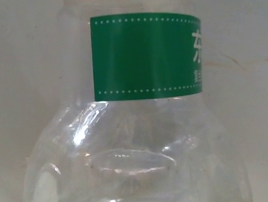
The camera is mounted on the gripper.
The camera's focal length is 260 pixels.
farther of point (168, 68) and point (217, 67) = point (217, 67)
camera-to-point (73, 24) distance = 0.09 metres
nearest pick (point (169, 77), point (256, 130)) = point (169, 77)
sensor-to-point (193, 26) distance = 0.09 metres
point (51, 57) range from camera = 0.10 metres
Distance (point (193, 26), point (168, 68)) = 0.02 metres
